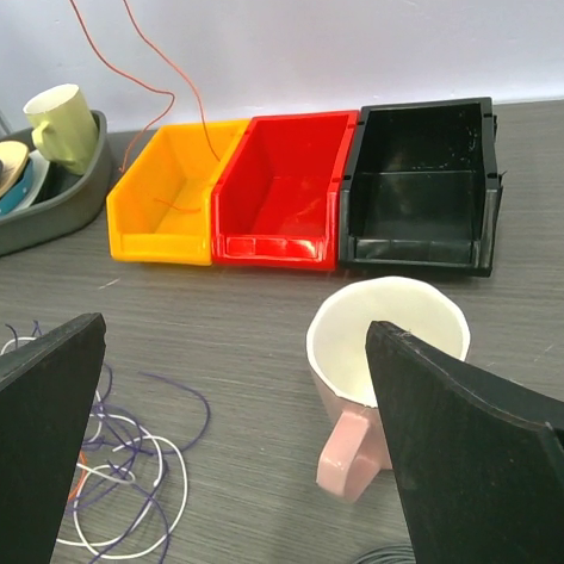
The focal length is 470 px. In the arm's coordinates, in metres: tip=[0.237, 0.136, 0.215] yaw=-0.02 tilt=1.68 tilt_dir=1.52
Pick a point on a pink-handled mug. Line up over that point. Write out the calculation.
Pink-handled mug: pixel (354, 453)
Going straight down, the gripper lands at: (329, 538)
Offset right in the image: about 0.027 m
Offset up in the image: about 0.007 m
Image right, in the arm's axes = (cos(yaw), sin(yaw)) = (cos(-0.02), sin(-0.02)) = (1.000, -0.020)
Image up, in the arm's axes = (-sin(yaw), cos(yaw)) = (0.020, 1.000)
Move = offset right * image right + offset up * image up = 0.027 * (1.000, -0.020) + 0.007 * (0.020, 1.000) = (0.027, 0.006) m
Goal = tip + move = (0.237, 0.136) + (0.027, 0.006) = (0.264, 0.142) m
Length of the move = sqrt(0.027^2 + 0.006^2) = 0.028 m
Lined up to begin with (within 0.02 m)? 0.028 >= 0.02, so no
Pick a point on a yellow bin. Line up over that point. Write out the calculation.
Yellow bin: pixel (159, 203)
Going straight down, the gripper lands at: (329, 538)
Offset right in the image: about -0.152 m
Offset up in the image: about 0.368 m
Image right, in the arm's axes = (cos(yaw), sin(yaw)) = (cos(-0.02), sin(-0.02)) = (1.000, -0.020)
Image up, in the arm's axes = (-sin(yaw), cos(yaw)) = (0.020, 1.000)
Move = offset right * image right + offset up * image up = -0.152 * (1.000, -0.020) + 0.368 * (0.020, 1.000) = (-0.145, 0.371) m
Goal = tip + move = (0.237, 0.136) + (-0.145, 0.371) = (0.092, 0.507) m
Length of the move = sqrt((-0.145)^2 + 0.371^2) = 0.398 m
Lined up to begin with (within 0.02 m)? 0.398 >= 0.02, so no
